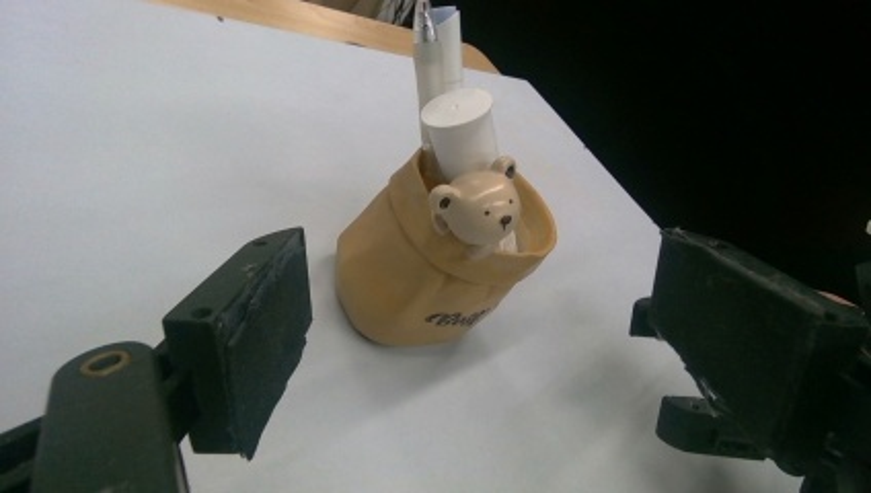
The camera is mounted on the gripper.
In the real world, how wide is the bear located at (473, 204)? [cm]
3
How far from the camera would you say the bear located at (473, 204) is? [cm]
15
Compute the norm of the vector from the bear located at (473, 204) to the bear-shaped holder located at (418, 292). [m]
0.05
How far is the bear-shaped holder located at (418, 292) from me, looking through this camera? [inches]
7
